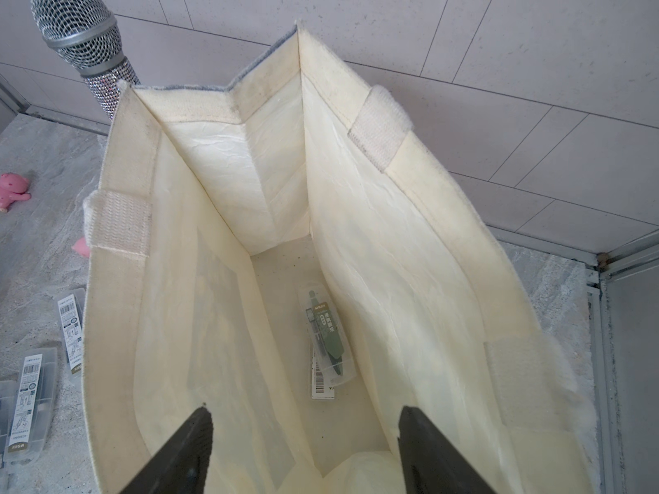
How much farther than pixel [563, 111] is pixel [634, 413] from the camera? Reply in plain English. Roughly 3.0 inches farther from the camera.
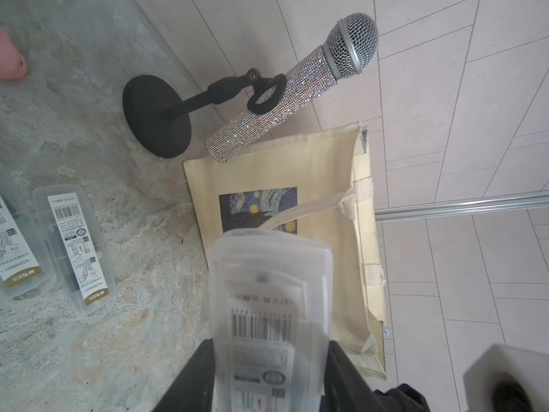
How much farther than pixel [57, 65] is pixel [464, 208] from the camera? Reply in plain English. Roughly 18.6 inches farther from the camera.
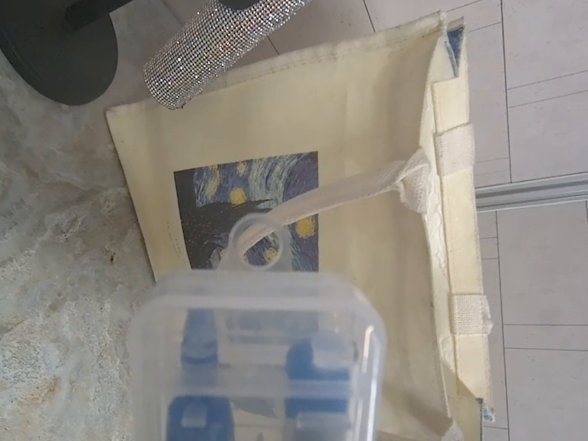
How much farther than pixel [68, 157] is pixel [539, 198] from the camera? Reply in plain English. Roughly 17.3 inches farther from the camera.
